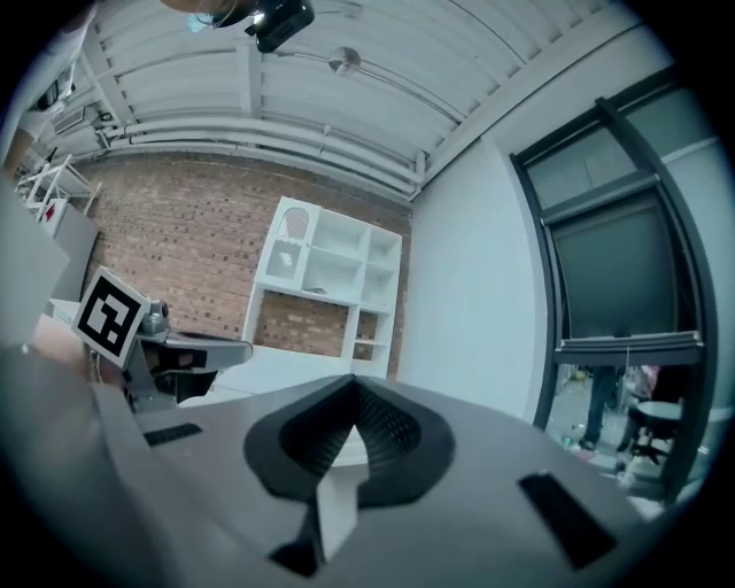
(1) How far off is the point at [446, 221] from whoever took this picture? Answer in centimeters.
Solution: 138.1cm
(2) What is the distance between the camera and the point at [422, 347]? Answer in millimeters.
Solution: 1352mm
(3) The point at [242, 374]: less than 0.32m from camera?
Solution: No
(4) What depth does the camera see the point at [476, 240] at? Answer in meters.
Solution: 1.069m
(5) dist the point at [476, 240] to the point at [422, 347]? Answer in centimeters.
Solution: 91.8cm
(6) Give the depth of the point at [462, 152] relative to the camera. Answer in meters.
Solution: 1.262m
